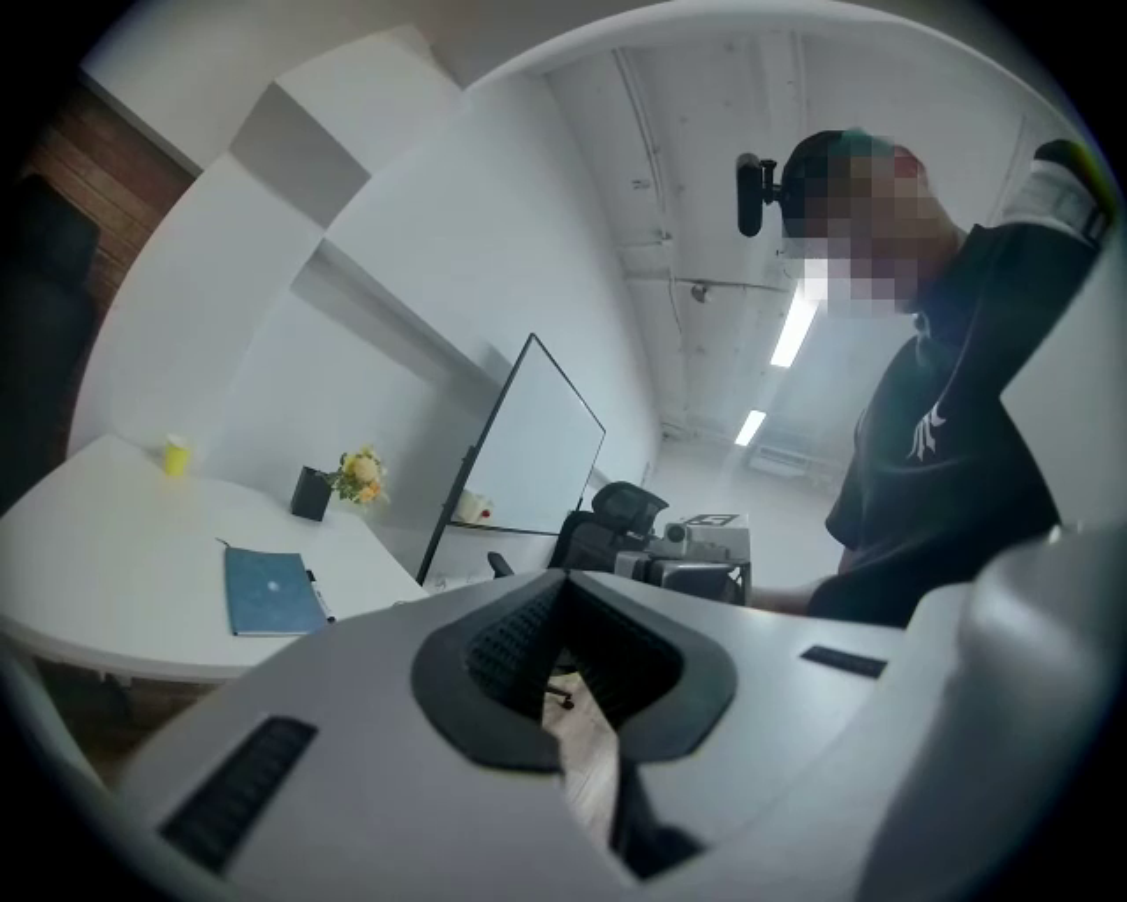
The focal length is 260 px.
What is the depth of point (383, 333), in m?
0.853
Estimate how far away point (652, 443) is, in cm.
491.1
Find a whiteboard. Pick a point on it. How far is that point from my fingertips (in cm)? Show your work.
Where the fingertips would meet: at (580, 566), depth ≈ 11.0 cm
Whiteboard: at (534, 462), depth ≈ 140.3 cm
Forward = object depth - fingertip depth = 140.3 - 11.0 = 129.3 cm
Right of the fingertips ≈ -15.9 cm
Down from the fingertips ≈ 4.3 cm
Straight-line distance = sqrt(forward^2 + right^2 + down^2) = sqrt(129.3^2 + (-15.9)^2 + 4.3^2) = 130.3 cm
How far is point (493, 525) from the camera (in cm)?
122.8
